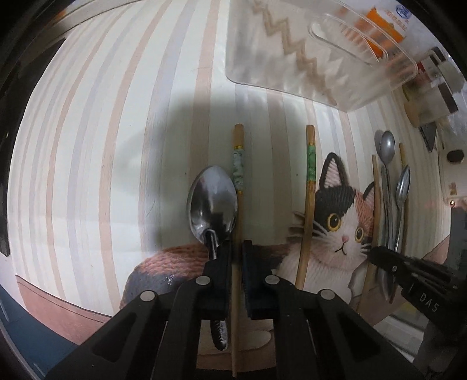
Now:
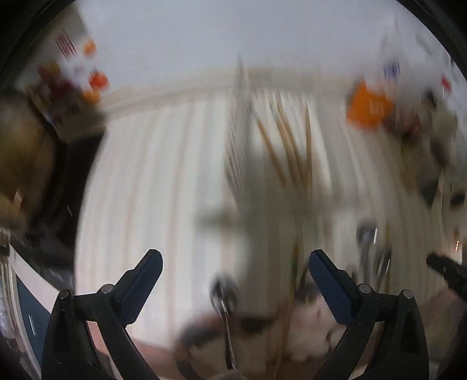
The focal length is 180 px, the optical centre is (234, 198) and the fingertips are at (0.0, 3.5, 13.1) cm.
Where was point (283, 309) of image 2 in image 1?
[297, 236]
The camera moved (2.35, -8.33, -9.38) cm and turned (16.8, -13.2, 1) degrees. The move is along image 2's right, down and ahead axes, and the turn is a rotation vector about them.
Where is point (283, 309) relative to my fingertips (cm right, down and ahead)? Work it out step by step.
Same point in image 1: (297, 236)
Lens distortion: large, but it mostly cancels out here
Without the rotation = (297, 236) rotated by (-16.8, 13.2, -1) degrees = (362, 305)
Disparity in x = 362 - 283 = 79 px
Pixels from centre = 362 - 234 = 128 px
Depth = (focal length * move right - pixels from centre * move ahead) / disparity = (180 * 2.35 - 128 * (-9.38)) / 79 = (423 - (-1200.64)) / 79 = 1623.64 / 79 = 20.6 cm
Right of the camera: about 6.6 cm
Down from the camera: about 15.2 cm
From the fingertips = (right, down, depth) - fingertips = (6.6, 15.2, 20.6) - (0.0, 3.5, 13.1) = (6.6, 11.7, 7.5) cm
Between the fingers? no
